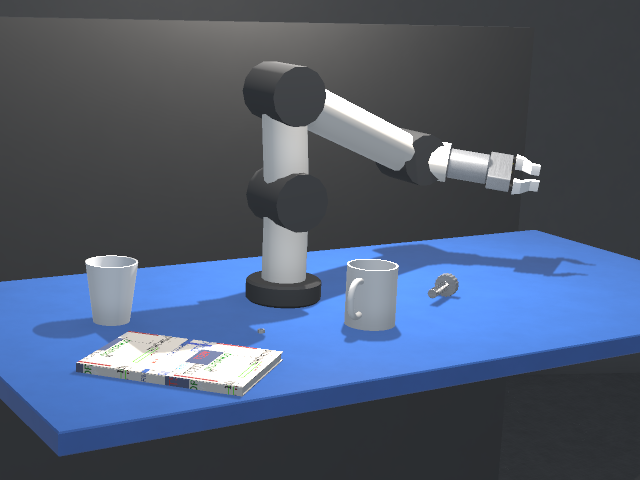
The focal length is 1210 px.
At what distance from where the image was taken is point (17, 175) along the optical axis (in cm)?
204.2

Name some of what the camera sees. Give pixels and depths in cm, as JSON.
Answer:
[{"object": "bolt", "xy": [444, 286], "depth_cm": 199.9}, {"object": "mug", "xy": [371, 294], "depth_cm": 180.0}]

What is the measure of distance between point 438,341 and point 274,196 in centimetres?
34.2

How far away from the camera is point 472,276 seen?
2.174m

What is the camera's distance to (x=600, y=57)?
4385mm

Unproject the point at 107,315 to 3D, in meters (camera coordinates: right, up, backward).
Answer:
(-0.312, -0.111, -1.772)

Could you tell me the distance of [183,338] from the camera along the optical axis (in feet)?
5.551

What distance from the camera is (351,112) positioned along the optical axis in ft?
6.533

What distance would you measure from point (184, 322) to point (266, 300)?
6.18 inches

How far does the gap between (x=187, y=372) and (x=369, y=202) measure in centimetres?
96.7

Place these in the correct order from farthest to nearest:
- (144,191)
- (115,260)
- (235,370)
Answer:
(144,191), (115,260), (235,370)

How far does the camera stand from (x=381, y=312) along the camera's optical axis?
1.809 metres

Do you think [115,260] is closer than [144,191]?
Yes

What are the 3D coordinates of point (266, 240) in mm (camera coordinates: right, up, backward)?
(-85, -1, -1927)

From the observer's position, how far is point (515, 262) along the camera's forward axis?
2.299 meters

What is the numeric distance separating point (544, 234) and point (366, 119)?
0.697 m

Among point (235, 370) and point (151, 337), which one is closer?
point (235, 370)

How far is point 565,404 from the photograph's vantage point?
4.302 m
